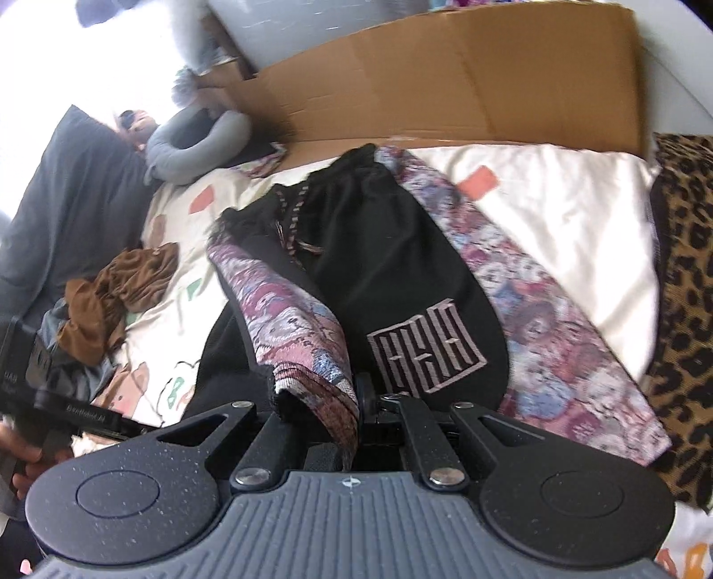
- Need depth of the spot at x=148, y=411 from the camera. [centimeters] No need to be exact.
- About 40 centimeters.
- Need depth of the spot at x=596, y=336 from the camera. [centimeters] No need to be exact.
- About 20 centimeters.
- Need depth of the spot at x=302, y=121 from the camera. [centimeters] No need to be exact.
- About 69 centimeters.
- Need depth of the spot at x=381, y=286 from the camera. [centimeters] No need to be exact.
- About 33 centimeters.
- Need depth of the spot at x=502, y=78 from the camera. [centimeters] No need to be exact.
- About 33 centimeters.
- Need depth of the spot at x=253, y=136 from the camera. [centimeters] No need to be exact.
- About 73 centimeters.
